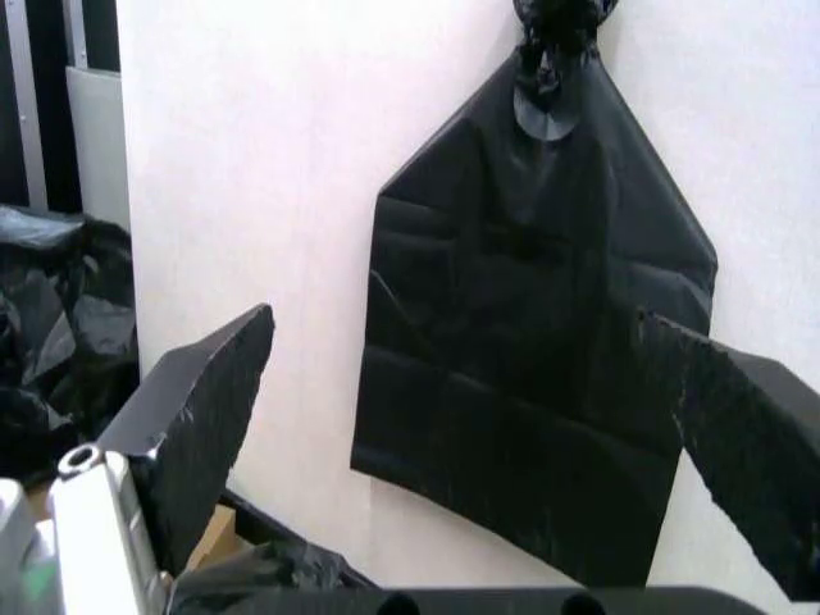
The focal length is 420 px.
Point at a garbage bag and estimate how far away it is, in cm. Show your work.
Location: (540, 223)
Opposite edges: (371, 262), (710, 308)
Span in pixels = sqrt((710 - 371)^2 + (308 - 262)^2) = 342 px
Physical span ≈ 30.6 cm
Depth = focal length * physical span / span in pixels = 420 * 30.6 / 342 = 37.6 cm
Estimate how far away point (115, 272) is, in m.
0.735
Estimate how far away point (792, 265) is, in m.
0.314
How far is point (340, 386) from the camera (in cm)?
52.2
